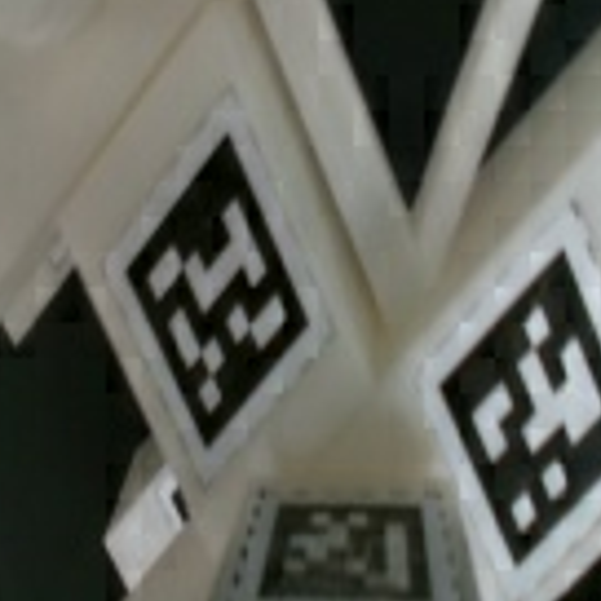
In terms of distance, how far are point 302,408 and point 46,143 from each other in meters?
0.043

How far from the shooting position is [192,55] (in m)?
0.098

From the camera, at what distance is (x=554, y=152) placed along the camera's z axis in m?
0.101

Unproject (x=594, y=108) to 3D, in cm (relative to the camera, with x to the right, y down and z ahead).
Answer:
(4.1, -1.5, 9.9)

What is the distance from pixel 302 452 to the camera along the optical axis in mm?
106

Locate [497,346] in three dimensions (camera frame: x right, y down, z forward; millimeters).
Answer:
(28, 4, 102)

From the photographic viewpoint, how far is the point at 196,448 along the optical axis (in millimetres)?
106

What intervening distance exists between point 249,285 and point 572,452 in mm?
49

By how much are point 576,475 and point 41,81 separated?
84 millimetres

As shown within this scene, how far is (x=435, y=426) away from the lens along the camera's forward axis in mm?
104

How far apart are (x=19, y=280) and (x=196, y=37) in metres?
0.034

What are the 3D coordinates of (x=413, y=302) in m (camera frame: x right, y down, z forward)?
(0.017, 0.000, 0.105)

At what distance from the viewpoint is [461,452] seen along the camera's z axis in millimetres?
104

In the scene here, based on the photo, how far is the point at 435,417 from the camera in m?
0.104

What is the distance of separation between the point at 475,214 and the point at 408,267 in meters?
0.011

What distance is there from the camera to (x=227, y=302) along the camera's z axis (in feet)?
0.341

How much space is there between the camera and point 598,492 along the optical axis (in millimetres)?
102
